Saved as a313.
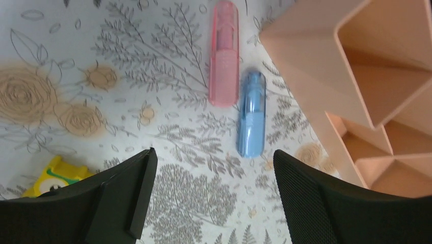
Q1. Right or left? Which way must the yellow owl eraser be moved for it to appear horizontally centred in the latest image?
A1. right

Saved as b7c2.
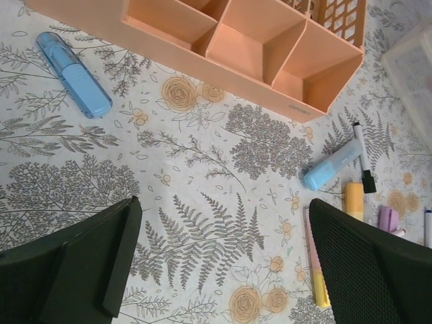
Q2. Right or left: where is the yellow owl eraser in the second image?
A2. right

